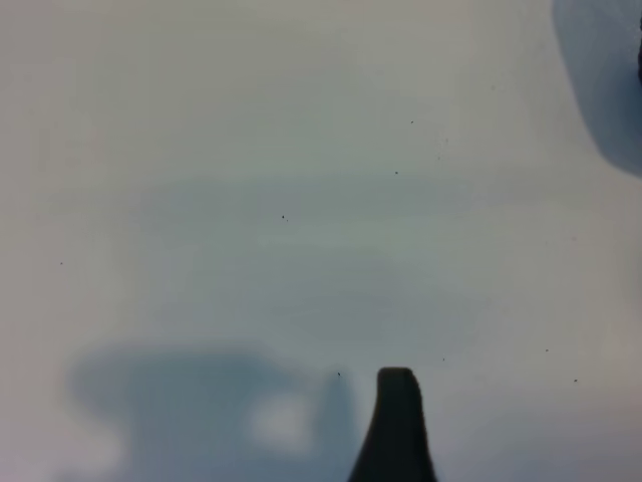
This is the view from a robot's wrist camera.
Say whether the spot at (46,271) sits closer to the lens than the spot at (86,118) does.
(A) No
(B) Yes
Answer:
B
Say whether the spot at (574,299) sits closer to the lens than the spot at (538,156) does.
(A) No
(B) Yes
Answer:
B
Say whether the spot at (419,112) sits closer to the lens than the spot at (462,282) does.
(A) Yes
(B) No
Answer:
B
